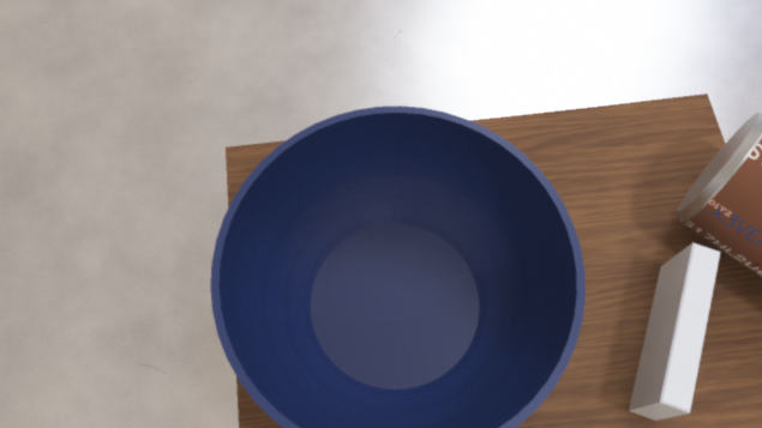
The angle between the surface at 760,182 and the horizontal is 32 degrees.
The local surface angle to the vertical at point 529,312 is 35 degrees.
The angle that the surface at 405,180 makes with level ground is 51 degrees.
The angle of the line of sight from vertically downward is 22 degrees.
